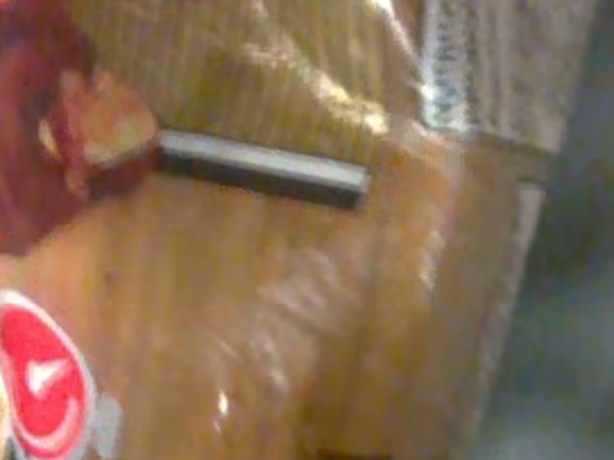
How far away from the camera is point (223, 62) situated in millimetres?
67

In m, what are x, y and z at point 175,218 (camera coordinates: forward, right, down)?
(0.069, -0.012, -0.001)

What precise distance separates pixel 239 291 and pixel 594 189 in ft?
0.207

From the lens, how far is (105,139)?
2.76 inches

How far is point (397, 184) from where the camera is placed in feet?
0.218

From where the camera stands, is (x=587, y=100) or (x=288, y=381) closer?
(x=288, y=381)

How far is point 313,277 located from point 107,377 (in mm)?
23

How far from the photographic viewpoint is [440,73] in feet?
0.219

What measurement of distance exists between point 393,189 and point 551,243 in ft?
0.169

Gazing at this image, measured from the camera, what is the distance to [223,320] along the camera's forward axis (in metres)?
0.068

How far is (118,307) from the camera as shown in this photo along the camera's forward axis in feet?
0.230

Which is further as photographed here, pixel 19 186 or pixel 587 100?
pixel 587 100

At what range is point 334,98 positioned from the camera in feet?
0.218

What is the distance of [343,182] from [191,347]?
2.1 centimetres

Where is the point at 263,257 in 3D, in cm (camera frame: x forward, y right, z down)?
(6.7, -0.4, 0.3)

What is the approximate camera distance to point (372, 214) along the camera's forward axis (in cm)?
6.7

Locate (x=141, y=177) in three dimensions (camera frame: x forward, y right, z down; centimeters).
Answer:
(6.9, -1.6, -0.5)

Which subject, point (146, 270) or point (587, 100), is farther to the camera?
point (587, 100)

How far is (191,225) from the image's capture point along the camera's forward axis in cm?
6.8

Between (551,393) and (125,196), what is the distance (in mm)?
74
